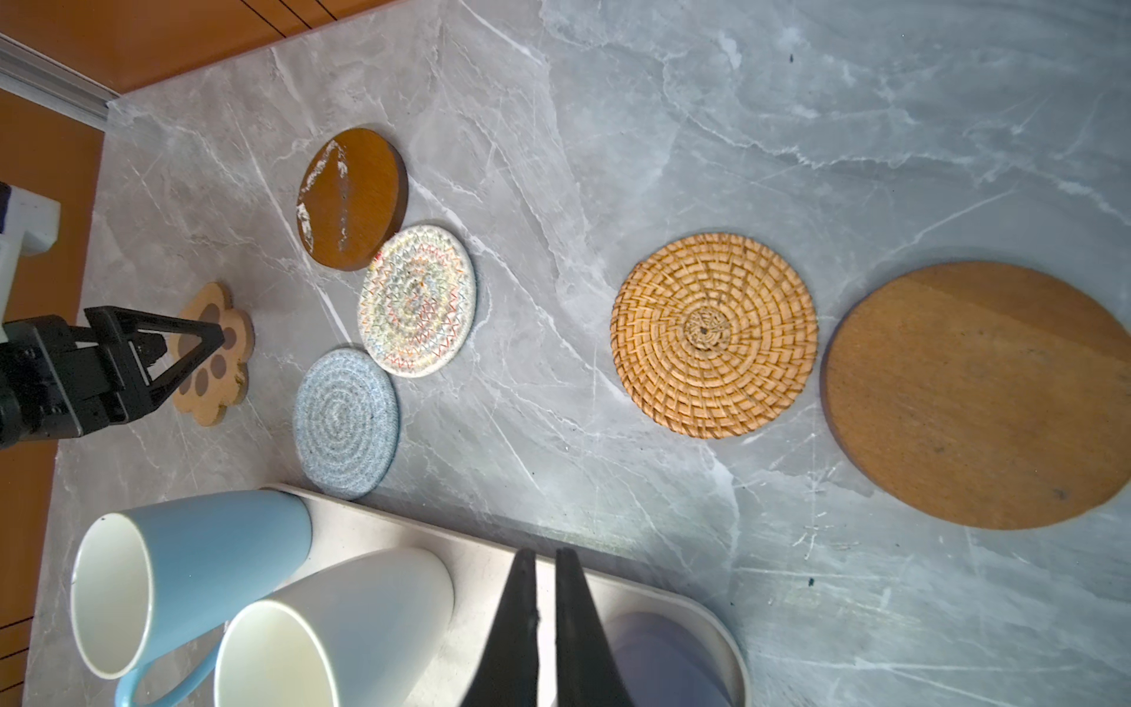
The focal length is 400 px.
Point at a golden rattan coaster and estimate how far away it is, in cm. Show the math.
Position in the image: (713, 327)
Edge pixels: (669, 245), (759, 426)
Span in pixels = sqrt((759 - 669)**2 + (426 - 245)**2) = 202 px
Physical span ~ 10.5 cm
Depth = focal length * physical span / span in pixels = 400 * 10.5 / 202 = 20.8 cm
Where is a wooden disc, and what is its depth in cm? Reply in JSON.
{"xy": [975, 379], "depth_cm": 17.5}
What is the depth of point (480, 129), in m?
0.296
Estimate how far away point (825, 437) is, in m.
0.201
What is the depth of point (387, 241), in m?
0.308
